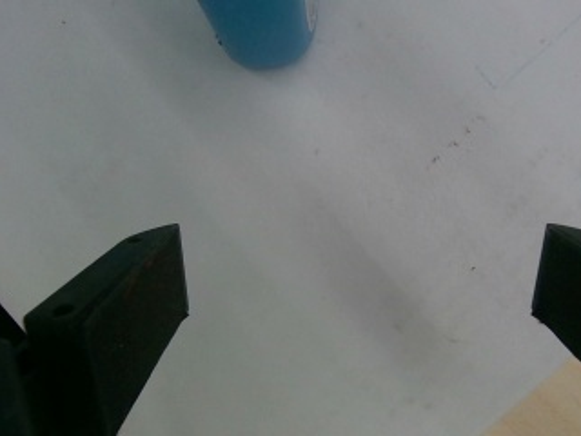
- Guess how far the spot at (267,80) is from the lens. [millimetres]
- About 192 mm.
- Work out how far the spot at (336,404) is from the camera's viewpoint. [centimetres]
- Estimated at 18.9 cm.
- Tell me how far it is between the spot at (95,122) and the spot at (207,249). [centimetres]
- About 8.3 cm.
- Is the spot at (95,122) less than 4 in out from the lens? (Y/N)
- N
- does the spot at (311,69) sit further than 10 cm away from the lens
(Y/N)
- Y
